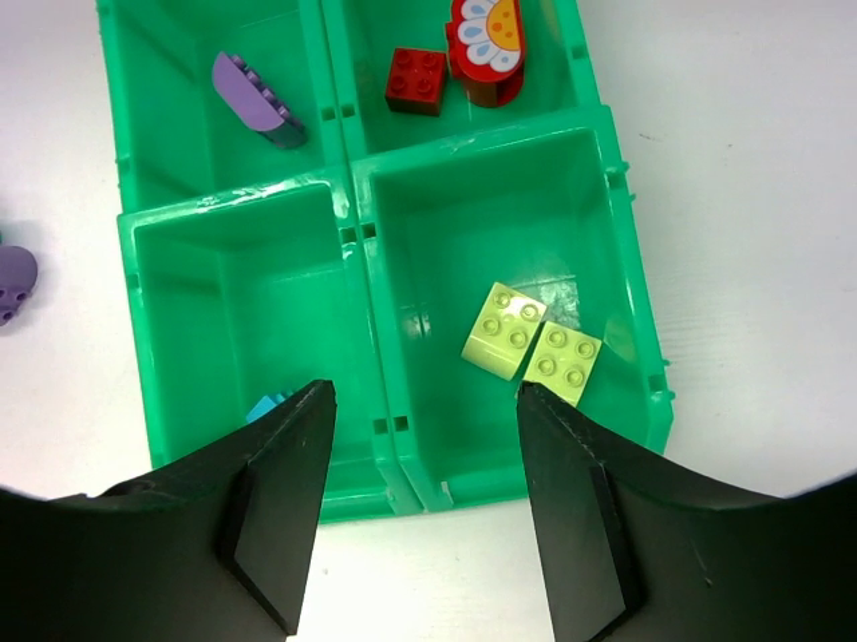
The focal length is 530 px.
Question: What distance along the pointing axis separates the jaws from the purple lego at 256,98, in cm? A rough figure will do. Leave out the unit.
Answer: 22

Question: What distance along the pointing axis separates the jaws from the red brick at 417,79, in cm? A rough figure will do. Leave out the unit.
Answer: 23

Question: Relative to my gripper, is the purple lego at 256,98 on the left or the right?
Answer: left

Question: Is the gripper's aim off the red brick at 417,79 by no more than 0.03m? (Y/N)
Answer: Y.

